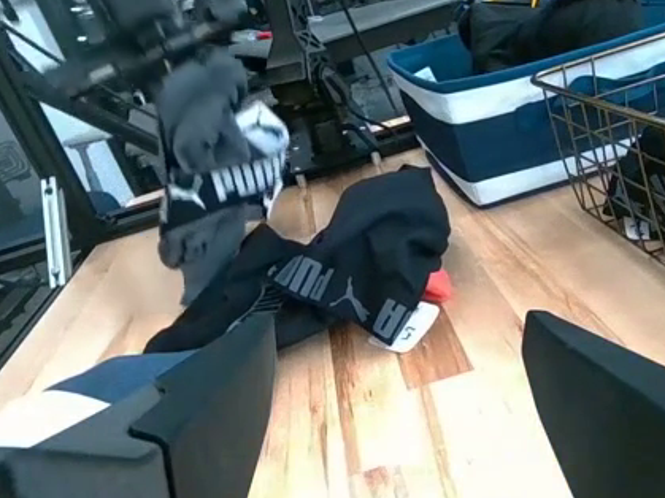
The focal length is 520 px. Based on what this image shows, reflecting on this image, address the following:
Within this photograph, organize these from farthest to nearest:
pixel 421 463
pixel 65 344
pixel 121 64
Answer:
pixel 65 344 > pixel 121 64 > pixel 421 463

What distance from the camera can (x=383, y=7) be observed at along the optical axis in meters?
1.260

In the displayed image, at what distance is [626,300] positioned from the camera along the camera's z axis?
32.7 centimetres

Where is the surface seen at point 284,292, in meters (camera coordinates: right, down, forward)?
(-0.033, 0.030, 0.362)

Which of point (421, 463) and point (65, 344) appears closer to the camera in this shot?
point (421, 463)

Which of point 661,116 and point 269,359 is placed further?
point 661,116

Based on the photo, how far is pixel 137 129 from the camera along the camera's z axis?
708 mm

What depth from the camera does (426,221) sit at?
0.382 m

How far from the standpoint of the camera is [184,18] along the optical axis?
435 mm

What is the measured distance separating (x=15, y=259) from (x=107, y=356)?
420mm

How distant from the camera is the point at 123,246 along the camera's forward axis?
28.99 inches

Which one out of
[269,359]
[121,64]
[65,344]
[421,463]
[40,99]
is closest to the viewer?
[269,359]

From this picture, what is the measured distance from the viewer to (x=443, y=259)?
1.455ft

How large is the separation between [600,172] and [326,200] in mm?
329

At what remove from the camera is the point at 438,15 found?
3.613ft

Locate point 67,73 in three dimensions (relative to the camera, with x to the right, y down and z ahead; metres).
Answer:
(-0.215, -0.143, 0.426)

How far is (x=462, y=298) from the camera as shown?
38.5 cm

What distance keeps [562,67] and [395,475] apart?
0.336 m

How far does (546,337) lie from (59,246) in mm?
730

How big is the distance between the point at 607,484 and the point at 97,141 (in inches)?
118.73

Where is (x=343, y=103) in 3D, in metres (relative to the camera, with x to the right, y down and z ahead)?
(0.017, -0.205, 0.723)

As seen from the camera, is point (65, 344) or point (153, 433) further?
point (65, 344)

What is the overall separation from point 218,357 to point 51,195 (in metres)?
0.738
